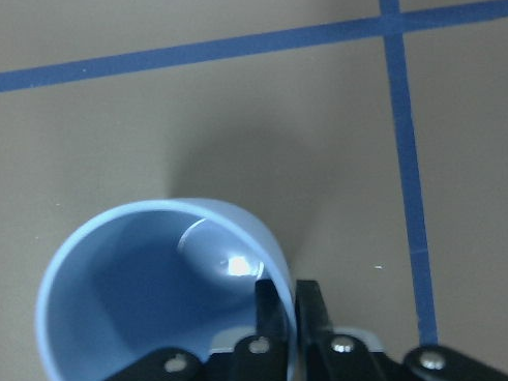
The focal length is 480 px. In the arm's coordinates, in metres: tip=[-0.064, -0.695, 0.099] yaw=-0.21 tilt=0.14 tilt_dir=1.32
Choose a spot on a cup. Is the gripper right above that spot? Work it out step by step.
Cup: at (121, 289)
Going straight down, the gripper lands at: (288, 311)
Error right in the picture ≈ -0.068 m
Error up in the picture ≈ -0.002 m
Picture right, in the arm's axes = (cos(yaw), sin(yaw)) = (cos(-0.21), sin(-0.21)) = (0.978, -0.208)
Picture up, in the arm's axes = (-sin(yaw), cos(yaw)) = (0.208, 0.978)
Move = error right * picture right + error up * picture up = -0.068 * (0.978, -0.208) + (-0.002) * (0.208, 0.978) = (-0.067, 0.012) m
New position = tip + move = (-0.064, -0.695) + (-0.067, 0.012) = (-0.131, -0.683) m
Distance to move = sqrt((-0.067)^2 + 0.012^2) = 0.068 m
Lined up (within 0.02 m)? 0.068 >= 0.02, so no
